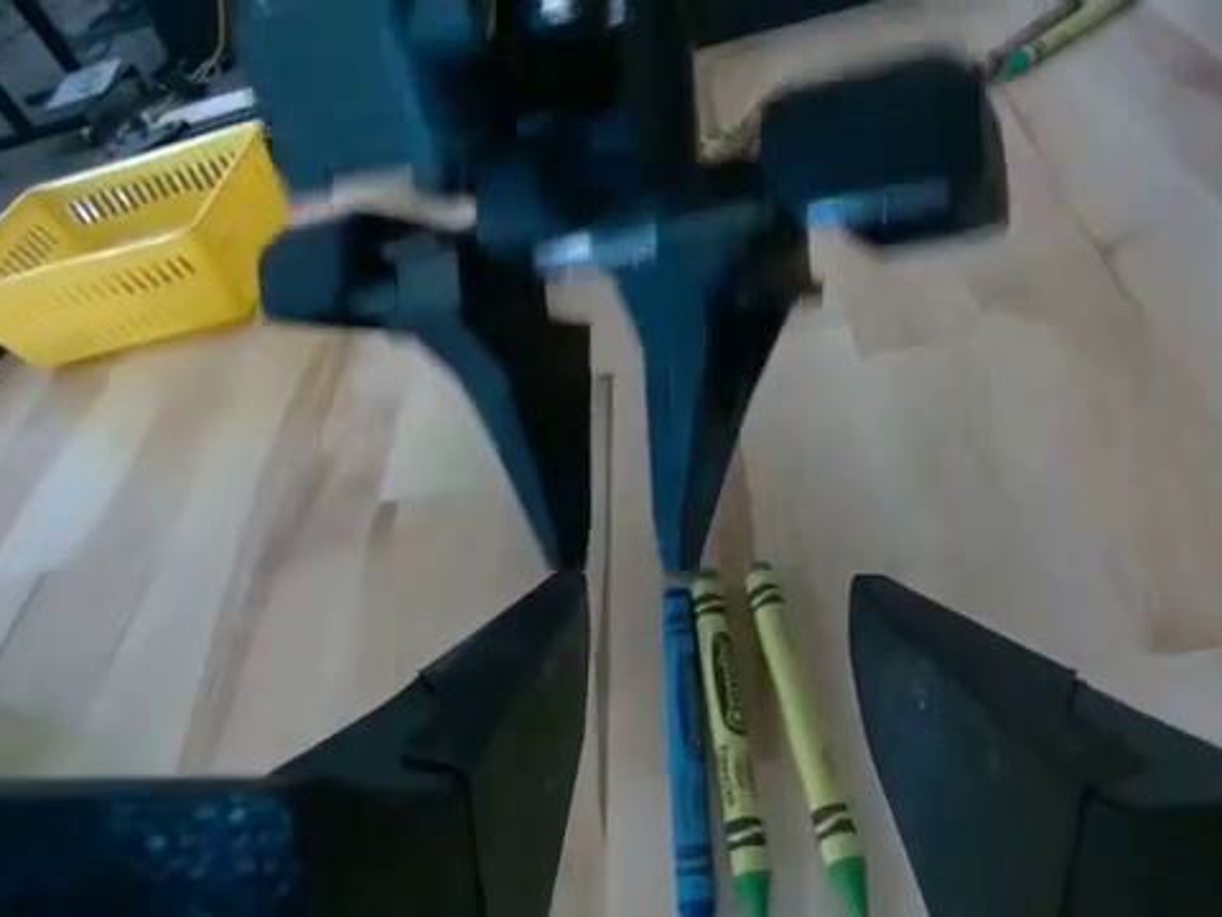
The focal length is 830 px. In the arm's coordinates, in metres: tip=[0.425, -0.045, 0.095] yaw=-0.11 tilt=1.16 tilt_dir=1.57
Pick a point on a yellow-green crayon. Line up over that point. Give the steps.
Yellow-green crayon: at (828, 806)
Spot straight below the gripper: (808, 880)
Gap right in the picture ~ 0.007 m
Gap up in the picture ~ 0.013 m
Picture right, in the arm's axes = (cos(yaw), sin(yaw)) = (cos(-0.11), sin(-0.11)) = (0.994, -0.110)
Picture up, in the arm's axes = (-sin(yaw), cos(yaw)) = (0.110, 0.994)
Move = gap right * picture right + gap up * picture up = 0.007 * (0.994, -0.110) + 0.013 * (0.110, 0.994) = (0.008, 0.012) m
Goal = tip + move = (0.425, -0.045) + (0.008, 0.012) = (0.433, -0.033) m
Distance to move = sqrt(0.008**2 + 0.012**2) = 0.014 m
Lined up to begin with (within 0.02 m)? 0.014 < 0.02, so yes
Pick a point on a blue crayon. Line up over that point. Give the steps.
Blue crayon: at (686, 727)
Spot straight below the gripper: (808, 880)
Gap right in the picture ~ -0.024 m
Gap up in the picture ~ 0.036 m
Picture right, in the arm's axes = (cos(yaw), sin(yaw)) = (cos(-0.11), sin(-0.11)) = (0.994, -0.110)
Picture up, in the arm's axes = (-sin(yaw), cos(yaw)) = (0.110, 0.994)
Move = gap right * picture right + gap up * picture up = -0.024 * (0.994, -0.110) + 0.036 * (0.110, 0.994) = (-0.020, 0.038) m
Goal = tip + move = (0.425, -0.045) + (-0.020, 0.038) = (0.405, -0.007) m
Distance to move = sqrt((-0.020)**2 + 0.038**2) = 0.043 m
Lined up to begin with (within 0.02 m)? 0.043 >= 0.02, so no
